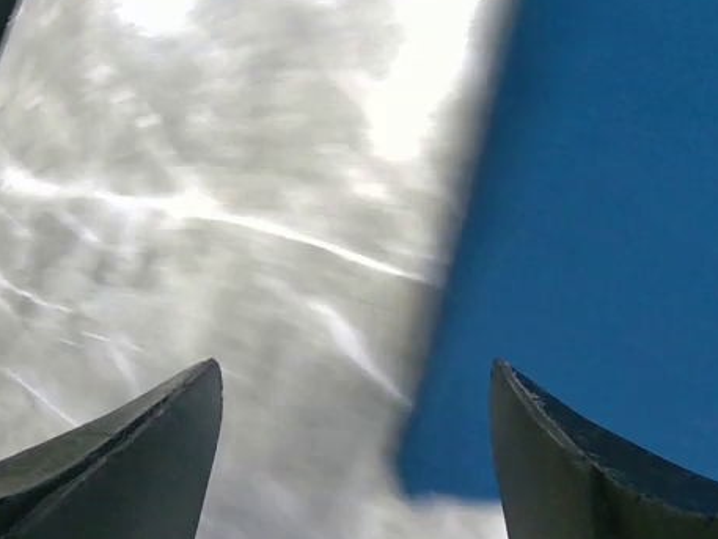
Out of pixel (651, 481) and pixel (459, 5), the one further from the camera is pixel (459, 5).
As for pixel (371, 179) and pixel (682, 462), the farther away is pixel (682, 462).
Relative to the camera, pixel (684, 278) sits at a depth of 20.3 centimeters.
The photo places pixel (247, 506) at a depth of 19.6 centimeters.
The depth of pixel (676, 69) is 19.1 centimeters.
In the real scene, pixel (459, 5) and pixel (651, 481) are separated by 14.8 centimeters, point to point.
